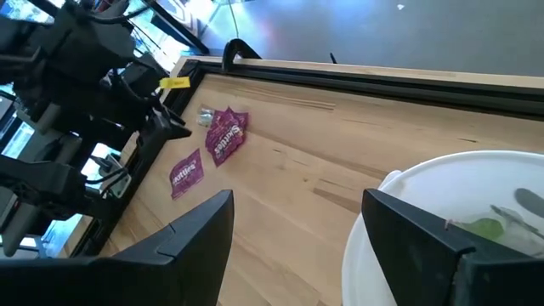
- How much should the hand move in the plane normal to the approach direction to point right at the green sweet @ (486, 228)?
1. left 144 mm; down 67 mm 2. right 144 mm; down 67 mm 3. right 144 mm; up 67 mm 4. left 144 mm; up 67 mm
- 2
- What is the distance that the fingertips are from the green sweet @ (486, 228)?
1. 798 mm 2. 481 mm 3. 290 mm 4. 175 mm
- 4
